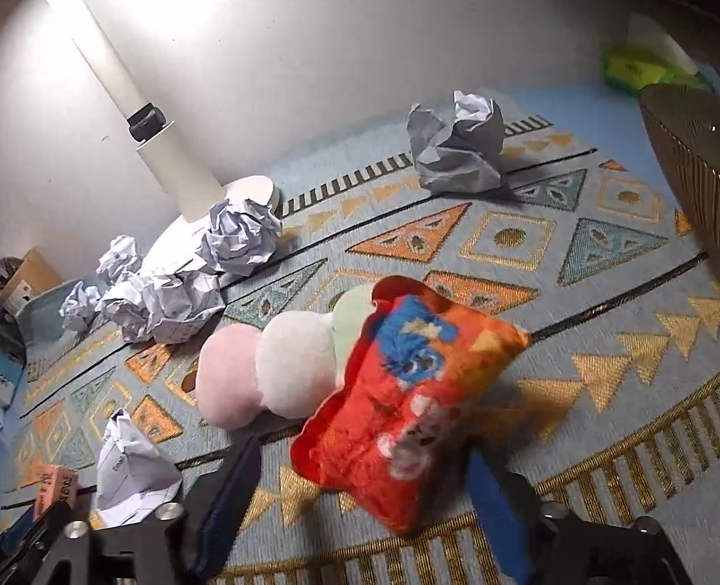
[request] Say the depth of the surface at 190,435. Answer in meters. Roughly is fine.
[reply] approx. 0.16 meters
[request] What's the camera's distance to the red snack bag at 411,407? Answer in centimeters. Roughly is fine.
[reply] approx. 10 centimeters
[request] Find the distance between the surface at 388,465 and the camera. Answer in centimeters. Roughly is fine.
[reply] approx. 10 centimeters
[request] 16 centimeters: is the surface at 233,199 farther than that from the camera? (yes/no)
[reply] yes
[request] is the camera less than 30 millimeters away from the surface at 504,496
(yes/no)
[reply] no
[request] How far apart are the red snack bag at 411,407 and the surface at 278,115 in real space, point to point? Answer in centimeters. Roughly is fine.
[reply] approx. 35 centimeters
